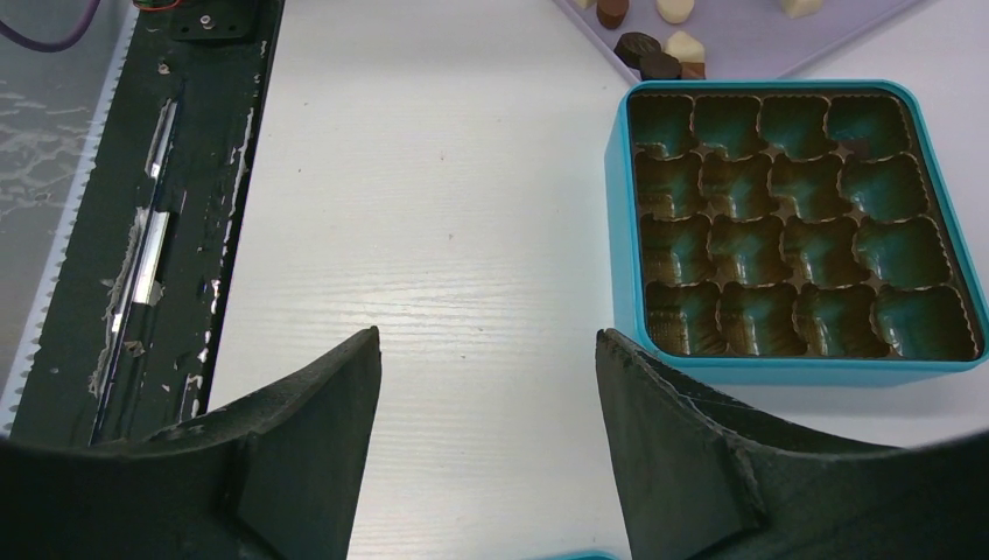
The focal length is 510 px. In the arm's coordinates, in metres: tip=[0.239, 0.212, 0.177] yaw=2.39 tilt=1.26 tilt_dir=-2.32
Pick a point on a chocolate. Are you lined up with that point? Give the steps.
Chocolate: pixel (637, 46)
Where the gripper would land if it went straight down: (492, 410)
Error right in the image: about 0.111 m
Error up in the image: about 0.268 m
Image right, in the arm's axes = (cos(yaw), sin(yaw)) = (cos(2.39), sin(2.39)) = (-0.731, 0.683)
Image up, in the arm's axes = (-sin(yaw), cos(yaw)) = (-0.683, -0.731)
Move = error right * image right + error up * image up = 0.111 * (-0.731, 0.683) + 0.268 * (-0.683, -0.731) = (-0.264, -0.120) m
Target = tip + move = (0.239, 0.212) + (-0.264, -0.120) = (-0.025, 0.092) m
Distance to move = sqrt((-0.264)^2 + (-0.120)^2) = 0.290 m
Lined up (within 0.02 m)? 0.290 >= 0.02, so no
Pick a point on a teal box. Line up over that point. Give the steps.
Teal box: pixel (794, 280)
Where the gripper would land if it went straight down: (492, 410)
Error right in the image: about 0.171 m
Error up in the image: about 0.064 m
Image right, in the arm's axes = (cos(yaw), sin(yaw)) = (cos(2.39), sin(2.39)) = (-0.731, 0.683)
Image up, in the arm's axes = (-sin(yaw), cos(yaw)) = (-0.683, -0.731)
Move = error right * image right + error up * image up = 0.171 * (-0.731, 0.683) + 0.064 * (-0.683, -0.731) = (-0.169, 0.070) m
Target = tip + move = (0.239, 0.212) + (-0.169, 0.070) = (0.070, 0.282) m
Distance to move = sqrt((-0.169)^2 + 0.070^2) = 0.183 m
Lined up to begin with (within 0.02 m)? 0.183 >= 0.02, so no
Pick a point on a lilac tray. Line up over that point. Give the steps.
Lilac tray: pixel (760, 43)
Where the gripper would land if it went straight down: (492, 410)
Error right in the image: about 0.213 m
Error up in the image: about 0.281 m
Image right, in the arm's axes = (cos(yaw), sin(yaw)) = (cos(2.39), sin(2.39)) = (-0.731, 0.683)
Image up, in the arm's axes = (-sin(yaw), cos(yaw)) = (-0.683, -0.731)
Move = error right * image right + error up * image up = 0.213 * (-0.731, 0.683) + 0.281 * (-0.683, -0.731) = (-0.348, -0.060) m
Target = tip + move = (0.239, 0.212) + (-0.348, -0.060) = (-0.109, 0.152) m
Distance to move = sqrt((-0.348)^2 + (-0.060)^2) = 0.353 m
Lined up to begin with (within 0.02 m)? 0.353 >= 0.02, so no
